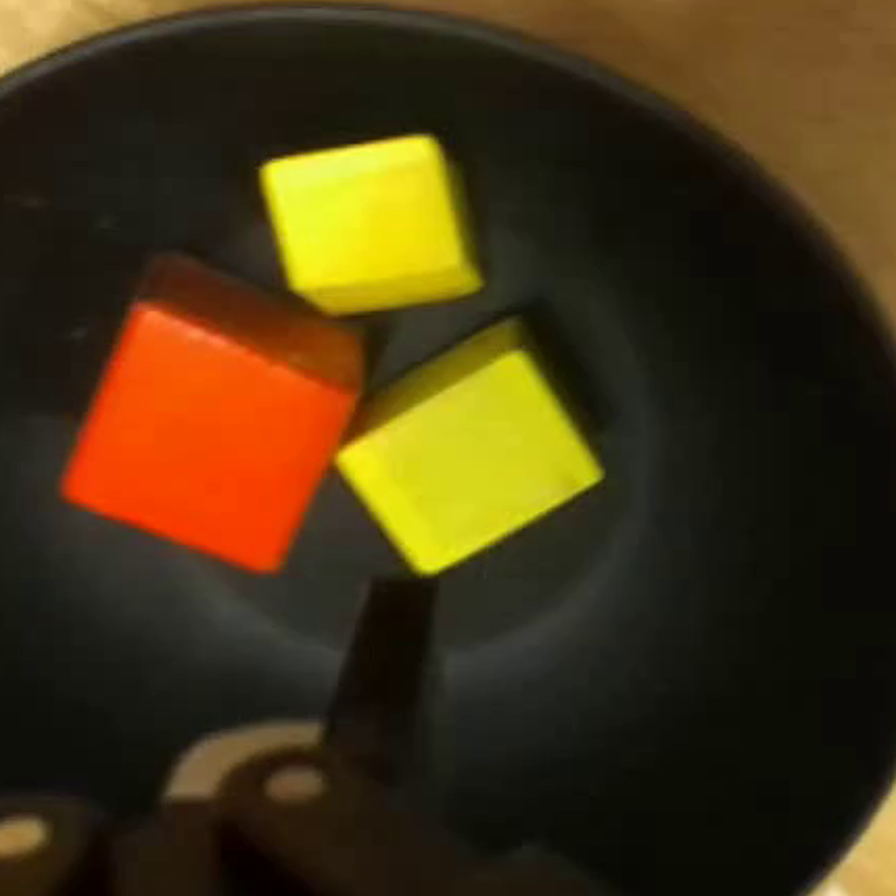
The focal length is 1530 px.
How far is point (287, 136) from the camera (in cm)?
23.5
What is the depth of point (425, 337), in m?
0.266
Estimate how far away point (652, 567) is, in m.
0.281
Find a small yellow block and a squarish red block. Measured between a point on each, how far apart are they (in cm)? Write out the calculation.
Small yellow block: pixel (372, 222), depth: about 23.8 cm
Squarish red block: pixel (216, 420), depth: about 24.2 cm
Difference in the image plane: about 4.0 cm
Depth difference = 24.2 - 23.8 = 0.4 cm
Distance = sqrt(difference in the image plane^2 + depth difference^2) = sqrt(4.0^2 + 0.4^2) = 4.0 cm
